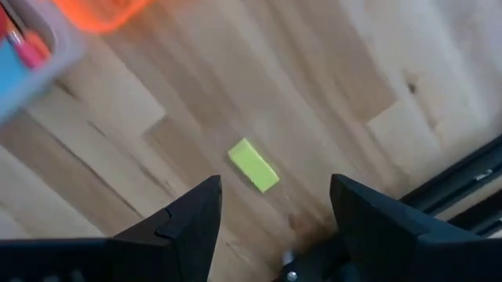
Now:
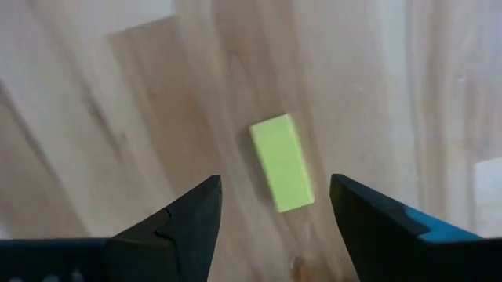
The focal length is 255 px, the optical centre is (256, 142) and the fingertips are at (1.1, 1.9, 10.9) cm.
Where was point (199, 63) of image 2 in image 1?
[188, 131]
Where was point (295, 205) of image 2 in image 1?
[270, 185]
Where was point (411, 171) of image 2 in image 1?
[329, 140]
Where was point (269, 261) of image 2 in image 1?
[273, 223]
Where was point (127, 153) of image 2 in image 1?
[171, 190]
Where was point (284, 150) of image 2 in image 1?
[250, 157]
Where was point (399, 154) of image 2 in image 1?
[317, 134]
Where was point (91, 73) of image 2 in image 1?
[139, 154]
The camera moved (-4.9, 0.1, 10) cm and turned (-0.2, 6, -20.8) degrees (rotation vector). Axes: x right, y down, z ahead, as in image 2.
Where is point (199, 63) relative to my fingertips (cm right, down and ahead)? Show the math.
Same point in image 1: (188, 131)
Lens distortion: small
With the camera's turn undone = (188, 131) rotated by (0.2, -6, 20.8) degrees = (168, 101)
Parallax in y = 101 - 63 = 38 px
Pixels from centre = 101 - 142 = -41 px
Depth = (focal length * move down - pixels from centre * move ahead) / parallax = (255 * 0.1 - (-41) * 10) / 38 = (25.5 - (-410)) / 38 = 435.5 / 38 = 11.5 cm
Right of the camera = (x - centre x) * depth / focal length = (199 - 256) * 11.5 / 255 = -2.6 cm
Down from the camera = (y - centre y) * depth / focal length = (63 - 142) * 11.5 / 255 = -3.6 cm
Offset = (right, down, depth) - fingertips = (-2.6, -3.6, 11.5) - (1.1, 1.9, 10.9) = (-3.7, -5.5, 0.6) cm
Would the fingertips close on that exact spot? no
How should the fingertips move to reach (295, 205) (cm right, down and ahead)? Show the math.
Same point in image 1: (270, 185)
Lens distortion: small
With the camera's turn undone = (270, 185) rotated by (0.2, -6, 20.8) degrees = (228, 182)
Parallax in x = 228 - 295 = -67 px
Pixels from centre = 228 - 256 = -28 px
Depth = (focal length * move right - pixels from centre * move ahead) / parallax = (255 * (-4.9) - (-28) * 10) / (-67) = (-1249.5 - (-280)) / (-67) = -969.5 / (-67) = 14.5 cm
Right of the camera = (x - centre x) * depth / focal length = (295 - 256) * 14.5 / 255 = 2.2 cm
Down from the camera = (y - centre y) * depth / focal length = (205 - 142) * 14.5 / 255 = 3.6 cm
Offset = (right, down, depth) - fingertips = (2.2, 3.6, 14.5) - (1.1, 1.9, 10.9) = (1.1, 1.7, 3.6) cm
Would the fingertips close on that exact spot? no
